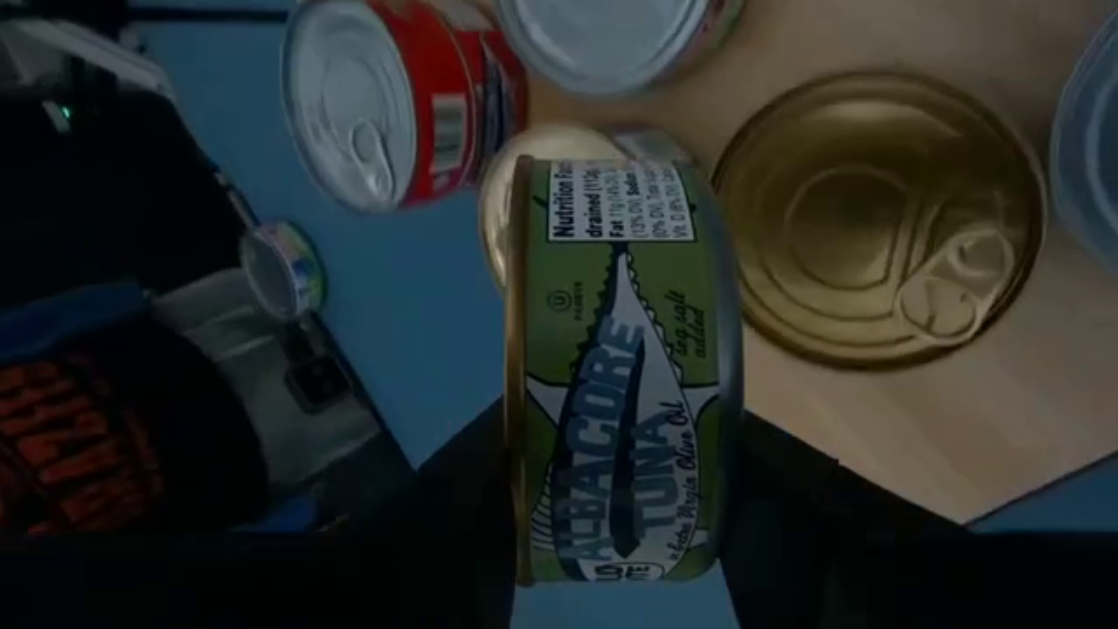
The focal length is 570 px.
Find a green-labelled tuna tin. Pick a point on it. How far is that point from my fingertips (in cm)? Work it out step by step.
Where the fingertips would meet: pixel (618, 414), depth ~ 10.9 cm
Green-labelled tuna tin: pixel (622, 324), depth ~ 7.9 cm
Forward = object depth - fingertip depth = 7.9 - 10.9 = -3.0 cm
Right of the fingertips ~ -0.2 cm
Down from the fingertips ~ -1.8 cm
Straight-line distance = sqrt(forward**2 + right**2 + down**2) = sqrt((-3.0)**2 + (-0.2)**2 + (-1.8)**2) = 3.5 cm
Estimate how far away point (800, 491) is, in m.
0.067
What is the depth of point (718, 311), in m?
0.081
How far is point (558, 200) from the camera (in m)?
0.088
